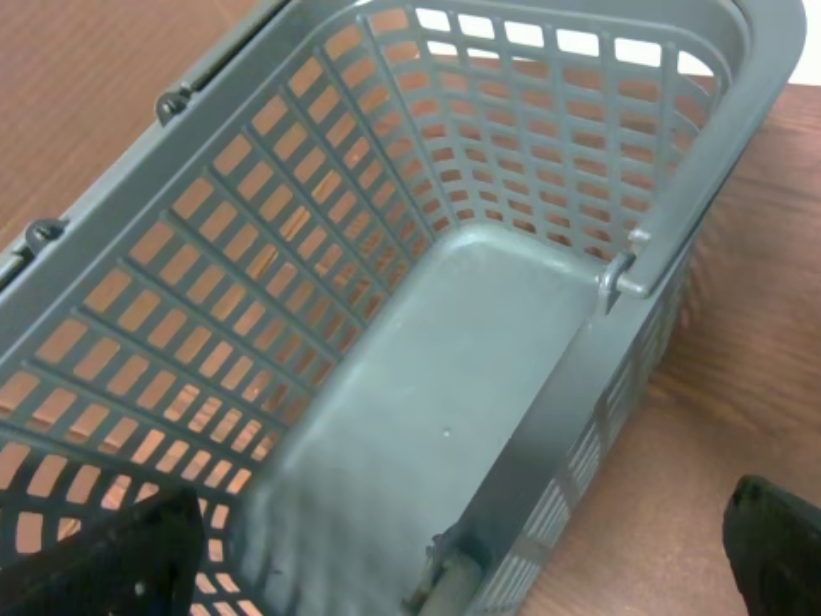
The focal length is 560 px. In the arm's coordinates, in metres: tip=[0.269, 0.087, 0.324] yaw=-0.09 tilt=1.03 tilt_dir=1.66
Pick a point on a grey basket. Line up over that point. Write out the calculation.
Grey basket: at (329, 324)
Going straight down, the gripper lands at: (523, 557)
Gap right in the image ≈ -0.190 m
Gap up in the image ≈ 0.212 m
Image right, in the arm's axes = (cos(yaw), sin(yaw)) = (cos(-0.09), sin(-0.09)) = (0.996, -0.090)
Image up, in the arm's axes = (-sin(yaw), cos(yaw)) = (0.090, 0.996)
Move = gap right × image right + gap up × image up = -0.190 × (0.996, -0.090) + 0.212 × (0.090, 0.996) = (-0.170, 0.228) m
Goal = tip + move = (0.269, 0.087) + (-0.170, 0.228) = (0.099, 0.315) m
Length of the move = √((-0.170)² + 0.228²) = 0.284 m
Already lined up (within 0.02 m)? 0.284 ≥ 0.02, so no
